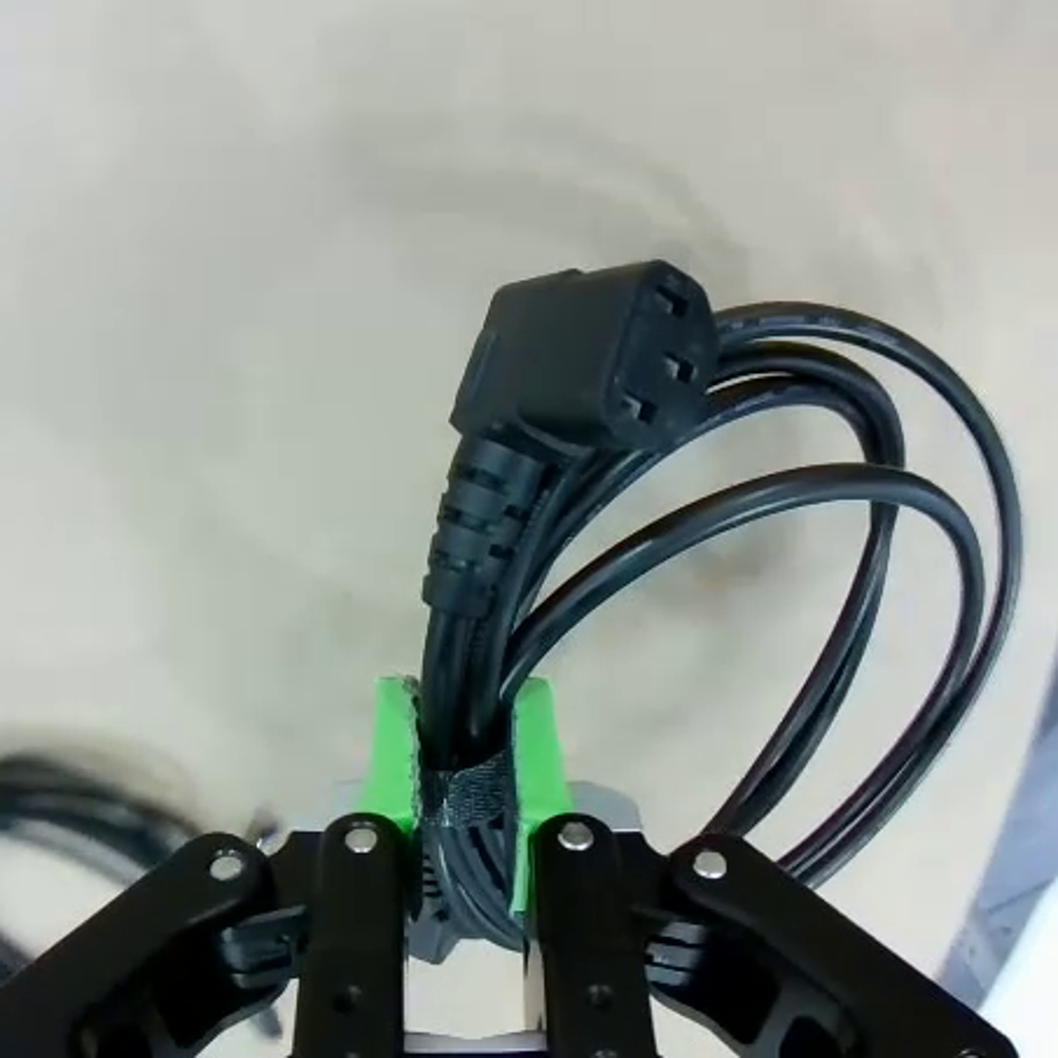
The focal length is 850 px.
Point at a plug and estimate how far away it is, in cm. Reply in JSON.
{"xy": [592, 358], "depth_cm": 10.8}
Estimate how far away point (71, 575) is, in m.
0.210
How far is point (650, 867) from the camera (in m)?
0.102
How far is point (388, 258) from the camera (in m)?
0.184
